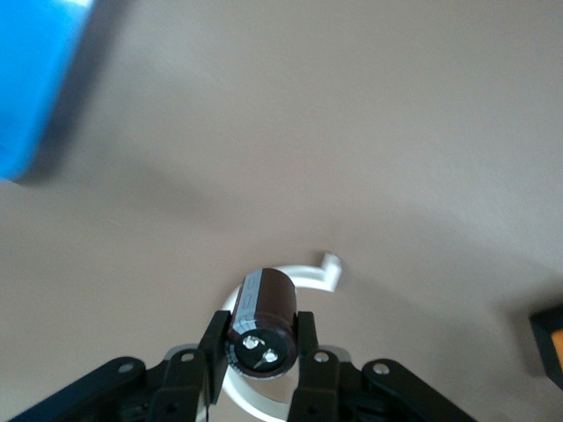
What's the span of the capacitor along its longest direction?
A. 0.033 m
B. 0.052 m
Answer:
B
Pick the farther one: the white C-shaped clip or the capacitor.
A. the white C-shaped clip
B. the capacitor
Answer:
A
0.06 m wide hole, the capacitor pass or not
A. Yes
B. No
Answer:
A
